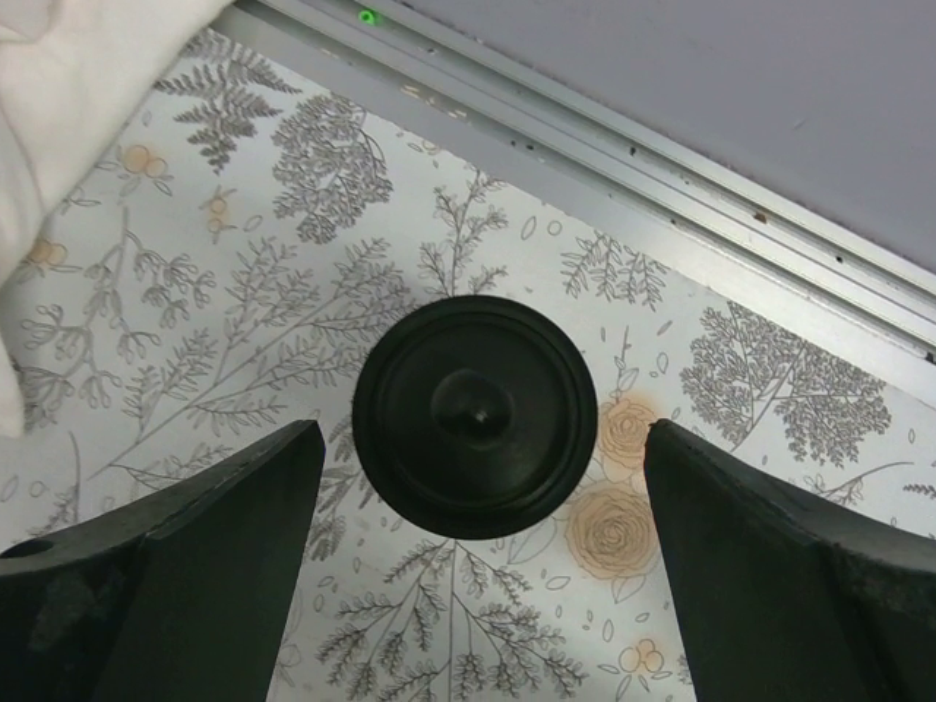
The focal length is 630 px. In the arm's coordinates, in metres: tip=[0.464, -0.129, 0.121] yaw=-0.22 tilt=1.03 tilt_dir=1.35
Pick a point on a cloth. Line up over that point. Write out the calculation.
Cloth: at (2, 81)
Where the gripper would land: (481, 435)
Gap right in the image ≈ -0.205 m
Gap up in the image ≈ 0.154 m
Image right, in the arm's axes = (cos(yaw), sin(yaw)) = (cos(-0.22), sin(-0.22)) = (0.976, -0.218)
Image up, in the arm's axes = (-sin(yaw), cos(yaw)) = (0.218, 0.976)
Move = gap right × image right + gap up × image up = -0.205 × (0.976, -0.218) + 0.154 × (0.218, 0.976) = (-0.167, 0.195) m
Goal = tip + move = (0.464, -0.129) + (-0.167, 0.195) = (0.297, 0.066) m
Length of the move = √((-0.167)² + 0.195²) = 0.257 m
Already lined up (within 0.02 m)? 0.257 ≥ 0.02, so no
